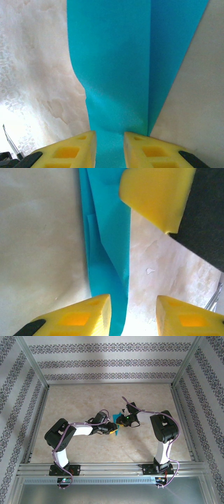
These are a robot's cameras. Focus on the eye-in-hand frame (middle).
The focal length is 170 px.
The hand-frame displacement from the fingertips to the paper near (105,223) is 0.017 m to the left, 0.039 m up and 0.023 m forward.
